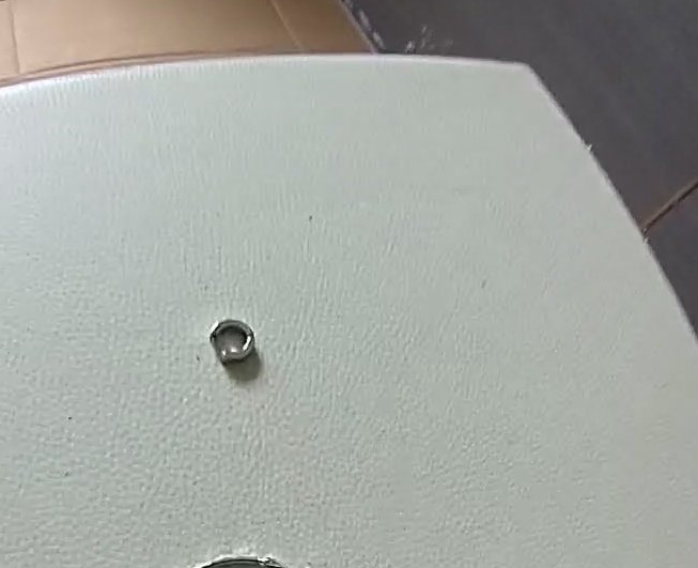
Between the white worktop near 490,392 and the point at 662,169, the lens is nearest to the white worktop near 490,392.
The camera sees the point at 399,417 at a depth of 7.7 in.
From the lens, the point at 368,156 is about 10.0 in away.
